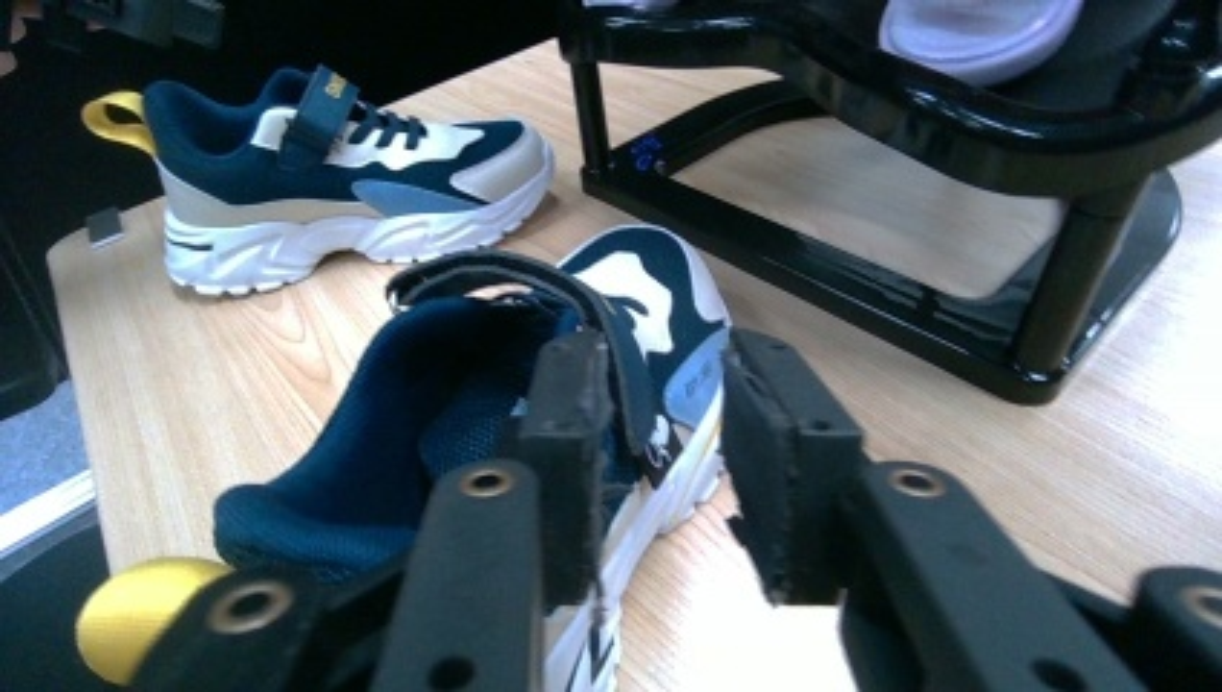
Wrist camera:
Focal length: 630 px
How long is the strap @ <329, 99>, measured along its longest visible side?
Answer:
Tip to tip, the strap @ <329, 99> measures about 50 millimetres.
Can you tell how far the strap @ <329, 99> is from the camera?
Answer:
The strap @ <329, 99> sits 304 millimetres from the camera.
